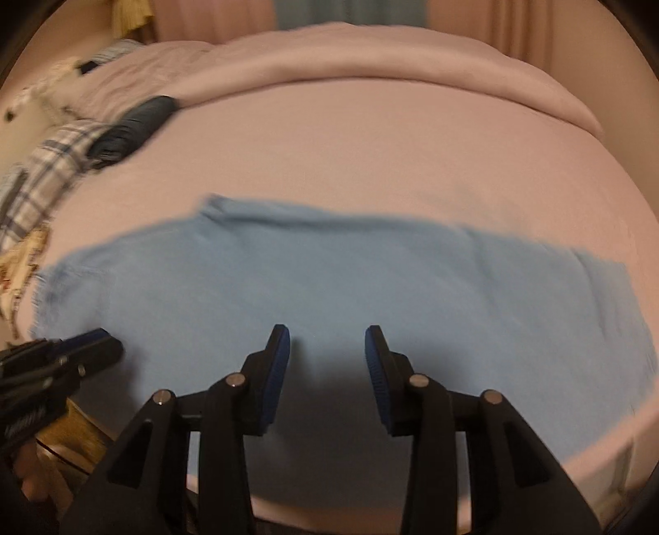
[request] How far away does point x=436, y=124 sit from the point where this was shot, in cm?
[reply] around 27.5 cm
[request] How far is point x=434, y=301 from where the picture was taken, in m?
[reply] around 0.139 m
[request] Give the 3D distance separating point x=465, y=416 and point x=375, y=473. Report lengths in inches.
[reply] around 2.5 in
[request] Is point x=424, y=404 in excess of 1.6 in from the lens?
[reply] yep
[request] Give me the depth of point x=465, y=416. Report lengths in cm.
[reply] around 6.4 cm
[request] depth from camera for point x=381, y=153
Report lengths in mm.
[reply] around 239 mm
